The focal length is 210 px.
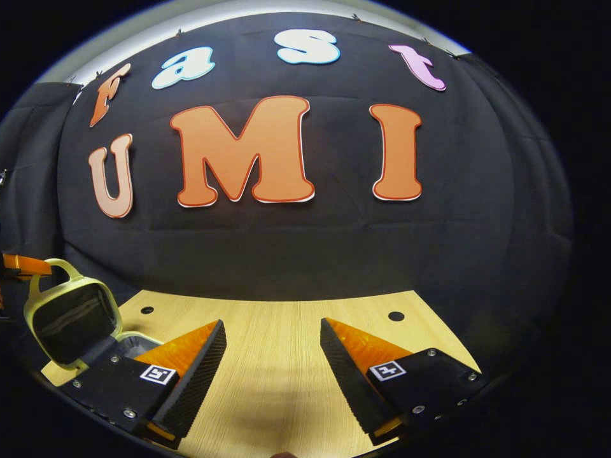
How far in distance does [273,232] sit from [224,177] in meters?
0.205

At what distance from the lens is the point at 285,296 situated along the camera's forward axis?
24.66 inches

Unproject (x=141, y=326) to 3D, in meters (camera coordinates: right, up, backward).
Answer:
(-0.510, -0.360, -0.431)

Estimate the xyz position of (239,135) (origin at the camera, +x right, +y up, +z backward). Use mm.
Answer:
(-149, 261, -432)

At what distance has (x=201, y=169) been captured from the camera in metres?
0.457

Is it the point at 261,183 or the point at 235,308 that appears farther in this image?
the point at 235,308

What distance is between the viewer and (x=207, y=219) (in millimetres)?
510

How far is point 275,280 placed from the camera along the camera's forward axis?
0.599m

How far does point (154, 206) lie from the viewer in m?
0.483

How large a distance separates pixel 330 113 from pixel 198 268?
628 mm

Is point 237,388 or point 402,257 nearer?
point 237,388

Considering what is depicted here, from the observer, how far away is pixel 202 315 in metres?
0.545

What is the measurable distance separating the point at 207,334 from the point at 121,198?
66.6 centimetres

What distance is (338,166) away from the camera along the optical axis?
0.475 m

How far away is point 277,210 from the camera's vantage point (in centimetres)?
50.9

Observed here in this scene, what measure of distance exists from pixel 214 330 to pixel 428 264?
2.252 ft

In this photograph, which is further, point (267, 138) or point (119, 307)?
point (119, 307)

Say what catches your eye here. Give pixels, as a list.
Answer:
- suitcase [72, 319]
